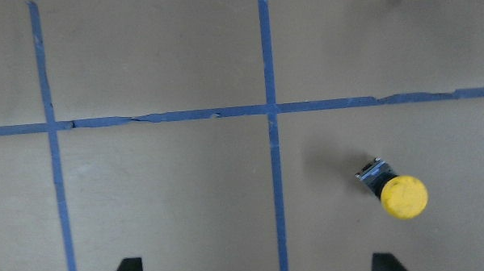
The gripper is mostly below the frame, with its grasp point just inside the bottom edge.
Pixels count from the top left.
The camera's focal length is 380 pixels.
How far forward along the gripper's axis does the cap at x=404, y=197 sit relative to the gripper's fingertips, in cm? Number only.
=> 16.0
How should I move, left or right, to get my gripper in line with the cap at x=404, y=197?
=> right
